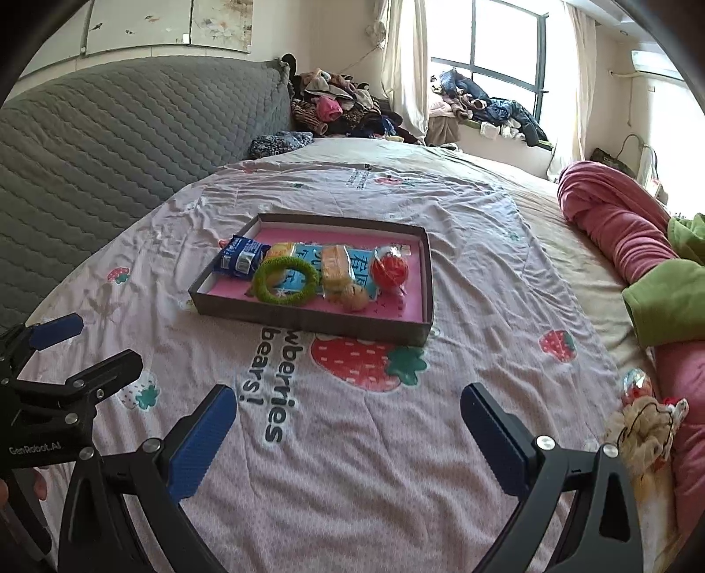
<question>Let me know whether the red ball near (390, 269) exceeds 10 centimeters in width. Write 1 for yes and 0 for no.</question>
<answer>0</answer>
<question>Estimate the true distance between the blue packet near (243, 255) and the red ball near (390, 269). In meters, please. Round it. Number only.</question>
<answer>0.21</answer>
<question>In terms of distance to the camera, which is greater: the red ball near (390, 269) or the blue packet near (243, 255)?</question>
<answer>blue packet</answer>
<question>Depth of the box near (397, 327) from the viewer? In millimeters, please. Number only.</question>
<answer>280</answer>
